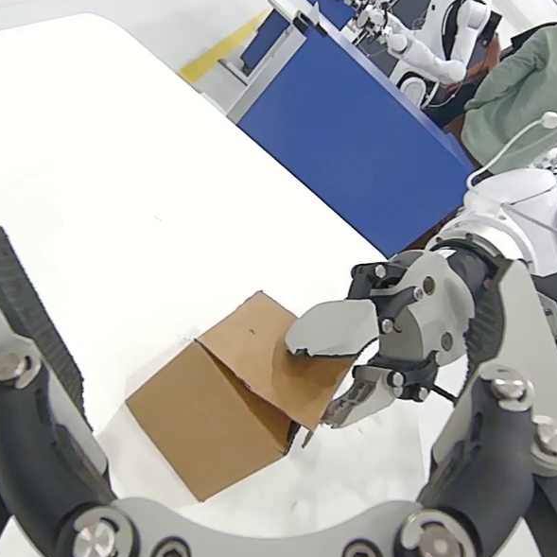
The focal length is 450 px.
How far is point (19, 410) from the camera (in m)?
0.076
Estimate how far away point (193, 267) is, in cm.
41.4
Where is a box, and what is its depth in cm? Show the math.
Location: (224, 409)
Opposite edges: (202, 334), (288, 446)
Size in pixels = sqrt((288 - 202)^2 + (446 - 334)^2) = 141 px
Actual size: about 7.7 cm
Depth = focal length * actual size / size in pixels = 450 * 7.7 / 141 = 24.6 cm
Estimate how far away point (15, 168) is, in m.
0.345
